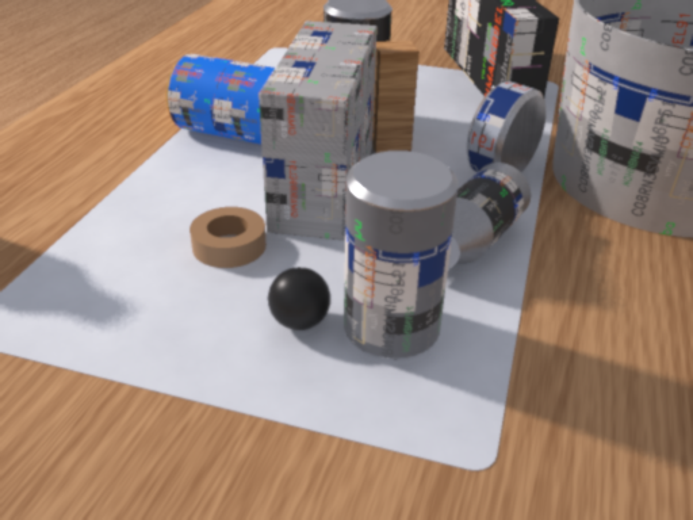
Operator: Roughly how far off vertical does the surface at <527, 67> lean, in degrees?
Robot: About 0°.
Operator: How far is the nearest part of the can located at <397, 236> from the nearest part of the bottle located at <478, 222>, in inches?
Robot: About 1in.
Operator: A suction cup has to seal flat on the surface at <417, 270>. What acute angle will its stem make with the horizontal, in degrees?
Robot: About 0°.
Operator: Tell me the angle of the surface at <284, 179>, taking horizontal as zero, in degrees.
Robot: About 90°.
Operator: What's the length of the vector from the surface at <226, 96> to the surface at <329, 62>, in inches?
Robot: About 6in.
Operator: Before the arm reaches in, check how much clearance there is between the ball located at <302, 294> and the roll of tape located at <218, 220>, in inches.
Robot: About 2in.
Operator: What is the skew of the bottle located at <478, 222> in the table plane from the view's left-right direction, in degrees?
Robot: About 55°.
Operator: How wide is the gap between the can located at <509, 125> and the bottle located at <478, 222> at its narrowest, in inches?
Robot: About 1in.
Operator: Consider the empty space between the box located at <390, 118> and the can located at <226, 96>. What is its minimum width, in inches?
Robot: About 3in.
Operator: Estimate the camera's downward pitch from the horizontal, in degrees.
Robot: About 36°.
